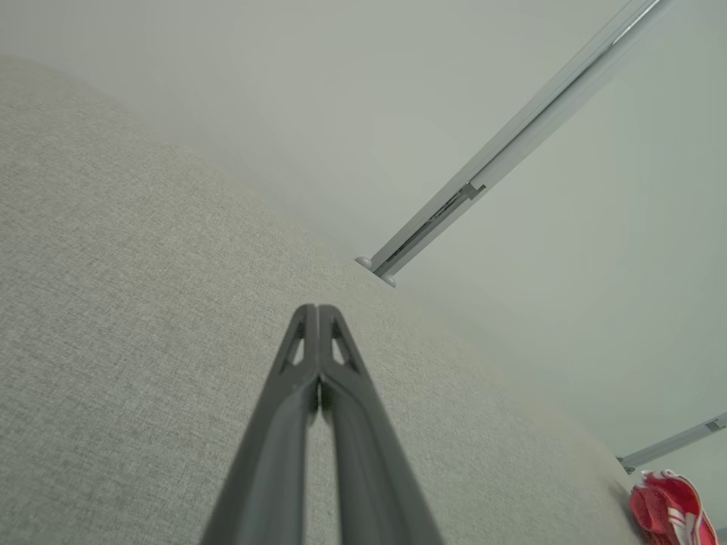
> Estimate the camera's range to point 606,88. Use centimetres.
It's about 65.6cm away.
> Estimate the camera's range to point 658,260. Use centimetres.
It's about 82.8cm away.
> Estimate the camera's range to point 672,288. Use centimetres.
It's about 86.4cm away.
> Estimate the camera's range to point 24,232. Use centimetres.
It's about 18.5cm away.
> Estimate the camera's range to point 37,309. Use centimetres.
It's about 16.2cm away.
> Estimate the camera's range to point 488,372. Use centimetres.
It's about 49.8cm away.
